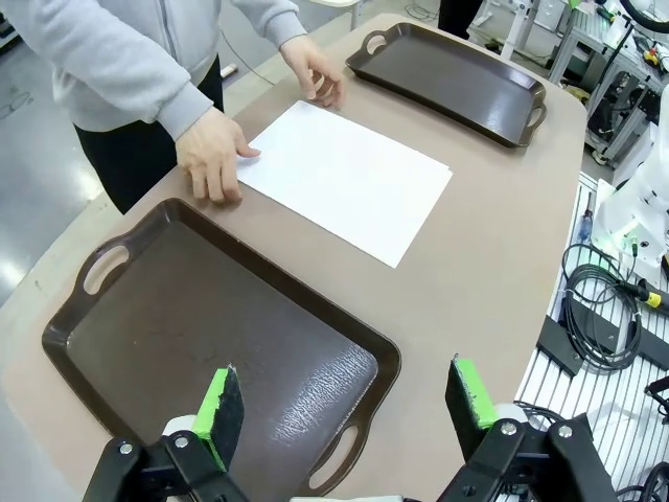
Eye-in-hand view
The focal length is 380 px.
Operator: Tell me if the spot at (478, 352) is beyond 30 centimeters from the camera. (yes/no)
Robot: Yes
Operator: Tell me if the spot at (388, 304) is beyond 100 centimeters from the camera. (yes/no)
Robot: No
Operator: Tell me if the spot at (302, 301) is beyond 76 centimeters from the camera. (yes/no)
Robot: No
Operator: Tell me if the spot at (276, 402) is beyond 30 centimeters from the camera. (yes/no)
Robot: Yes
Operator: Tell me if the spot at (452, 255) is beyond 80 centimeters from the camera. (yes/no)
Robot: No
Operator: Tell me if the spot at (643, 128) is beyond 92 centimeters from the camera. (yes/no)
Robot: Yes
